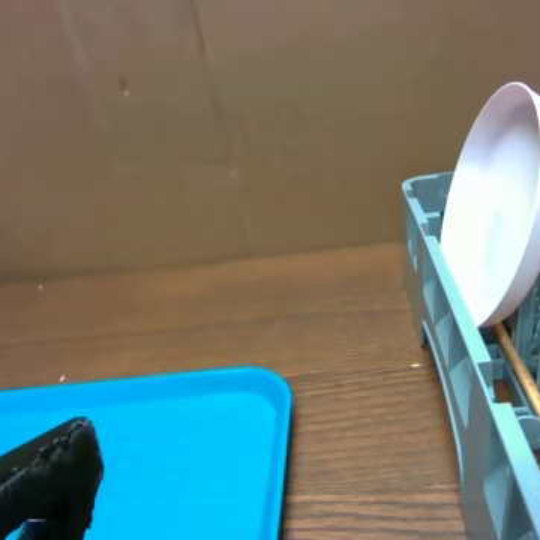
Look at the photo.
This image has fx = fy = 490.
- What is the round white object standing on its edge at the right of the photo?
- It is a white dish, such as a plate or shallow bowl.
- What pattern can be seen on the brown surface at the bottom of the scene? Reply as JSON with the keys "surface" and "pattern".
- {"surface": "brown tabletop", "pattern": "wood grain"}
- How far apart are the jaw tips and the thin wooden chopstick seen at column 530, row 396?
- 0.253 m
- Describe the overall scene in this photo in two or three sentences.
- A bright blue tray lies on a brown wood-grain surface, with a black gripper finger reaching over it from the lower left. On the right, a grey-blue plastic rack holds a white dish standing on its edge and a thin wooden stick. A plain brown panel forms the background.
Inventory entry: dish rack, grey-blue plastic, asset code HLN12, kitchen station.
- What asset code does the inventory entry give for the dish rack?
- HLN12
